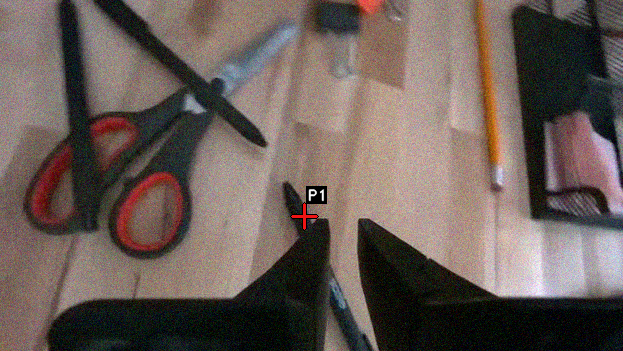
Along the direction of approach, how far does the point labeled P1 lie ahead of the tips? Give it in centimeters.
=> 7.8 cm
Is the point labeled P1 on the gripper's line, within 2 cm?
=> no
